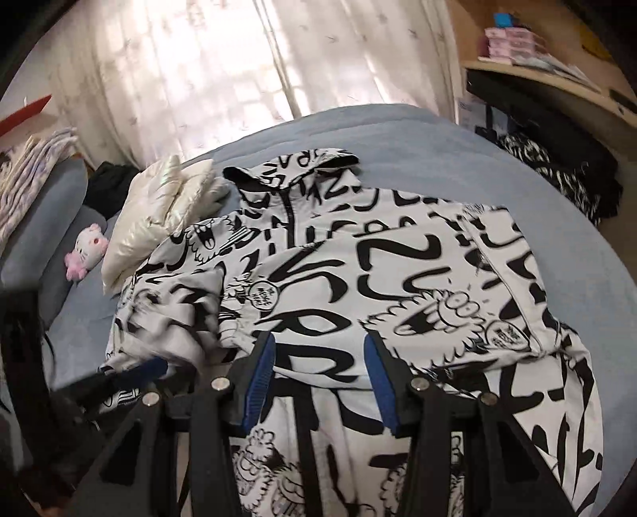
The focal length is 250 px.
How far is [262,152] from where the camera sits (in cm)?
73.6

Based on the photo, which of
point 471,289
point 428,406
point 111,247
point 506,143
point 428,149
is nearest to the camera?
point 428,406

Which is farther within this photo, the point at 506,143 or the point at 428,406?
the point at 506,143

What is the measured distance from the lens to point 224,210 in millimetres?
511

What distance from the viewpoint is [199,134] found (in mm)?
1046

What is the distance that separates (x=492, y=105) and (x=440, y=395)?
1126 mm

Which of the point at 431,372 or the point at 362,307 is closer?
the point at 431,372

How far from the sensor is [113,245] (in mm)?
368

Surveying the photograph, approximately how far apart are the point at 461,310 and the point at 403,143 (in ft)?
1.671

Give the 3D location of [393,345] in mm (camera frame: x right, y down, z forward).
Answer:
(70, 68, 215)

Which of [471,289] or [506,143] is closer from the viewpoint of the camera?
[471,289]

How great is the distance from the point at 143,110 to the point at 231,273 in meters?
1.323

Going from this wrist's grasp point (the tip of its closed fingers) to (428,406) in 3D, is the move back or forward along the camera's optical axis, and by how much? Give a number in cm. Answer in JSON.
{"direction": "back", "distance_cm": 6.6}

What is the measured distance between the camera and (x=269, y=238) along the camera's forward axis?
1.256 feet

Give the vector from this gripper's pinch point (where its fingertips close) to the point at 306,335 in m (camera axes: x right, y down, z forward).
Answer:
(-0.014, 0.027, 0.113)

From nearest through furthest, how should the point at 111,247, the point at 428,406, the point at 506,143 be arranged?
the point at 428,406
the point at 111,247
the point at 506,143

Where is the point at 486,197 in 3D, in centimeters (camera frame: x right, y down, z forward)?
(28.8, -13.0, 33.2)

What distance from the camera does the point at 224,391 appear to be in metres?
0.072

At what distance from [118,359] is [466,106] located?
1.521m

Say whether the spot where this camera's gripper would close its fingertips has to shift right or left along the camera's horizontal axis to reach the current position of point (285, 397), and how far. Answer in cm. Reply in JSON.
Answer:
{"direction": "left", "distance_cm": 3.1}

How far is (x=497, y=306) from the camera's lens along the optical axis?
0.643 ft

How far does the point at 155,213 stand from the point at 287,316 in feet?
1.052

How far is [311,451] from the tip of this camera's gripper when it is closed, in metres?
0.105

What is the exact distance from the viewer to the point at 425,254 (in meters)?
0.285

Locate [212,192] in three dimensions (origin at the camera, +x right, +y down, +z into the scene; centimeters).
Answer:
(-23.7, -18.1, 48.7)

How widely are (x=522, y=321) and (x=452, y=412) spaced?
0.190 metres

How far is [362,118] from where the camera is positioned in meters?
0.778
